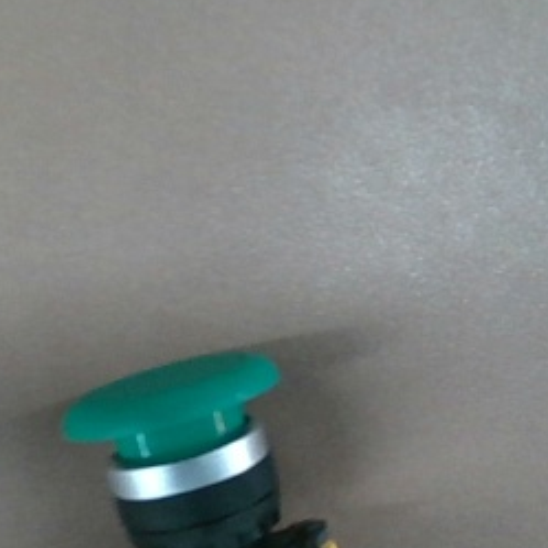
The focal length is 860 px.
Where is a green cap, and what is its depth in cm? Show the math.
Position in the image: (177, 410)
Edge pixels: (70, 439), (276, 384)
Span in the image = sqrt((276 - 70)^2 + (439 - 384)^2) = 213 px
Physical span: about 3.8 cm
Distance = focal length * physical span / span in the image = 860 * 3.8 / 213 = 15.3 cm
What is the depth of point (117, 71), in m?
0.166
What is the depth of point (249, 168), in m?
0.168
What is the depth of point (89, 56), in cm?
16.5
